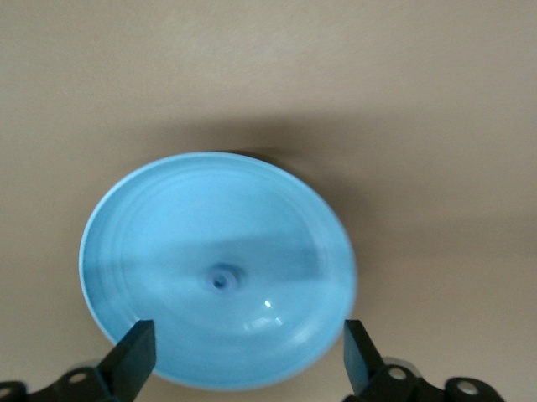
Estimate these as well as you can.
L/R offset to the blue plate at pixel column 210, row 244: Left by 3.5 centimeters.
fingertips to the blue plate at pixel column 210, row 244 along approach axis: 8.1 centimeters.
